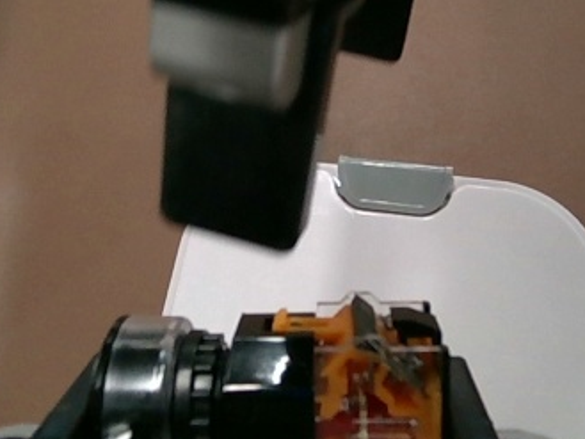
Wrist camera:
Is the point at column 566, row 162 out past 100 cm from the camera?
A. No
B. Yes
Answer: A
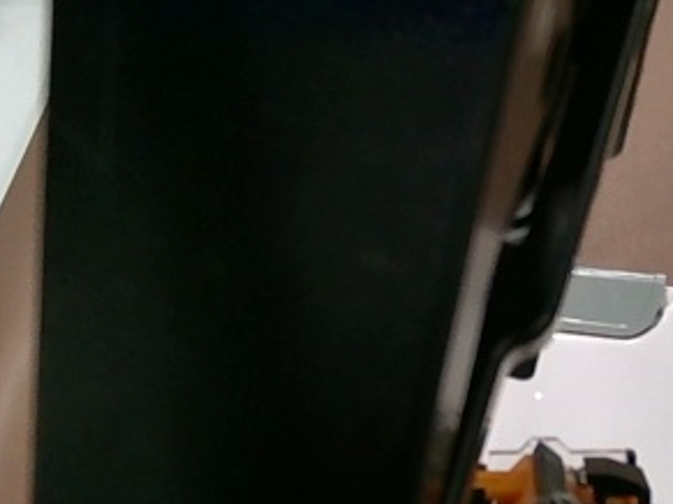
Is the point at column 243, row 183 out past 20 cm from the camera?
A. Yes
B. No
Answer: B
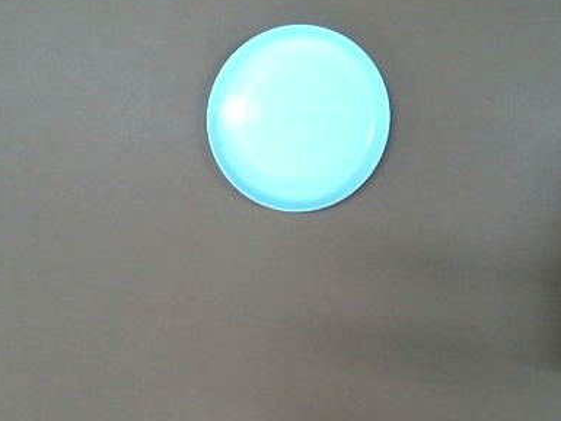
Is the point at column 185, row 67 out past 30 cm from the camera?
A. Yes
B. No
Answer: A
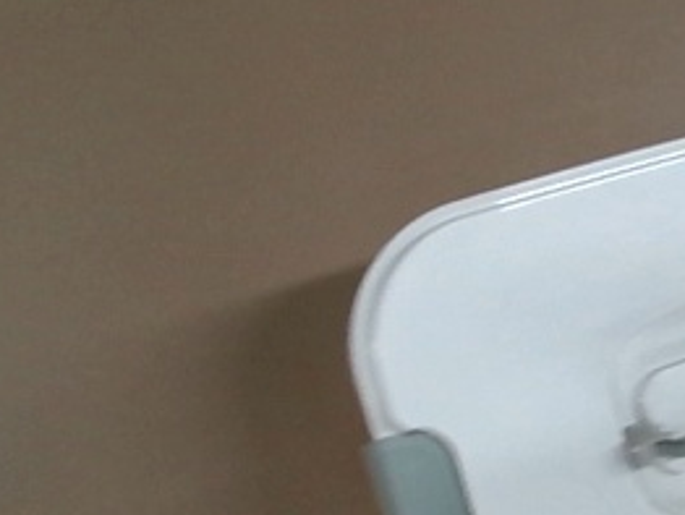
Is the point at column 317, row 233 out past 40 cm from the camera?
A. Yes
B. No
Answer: A
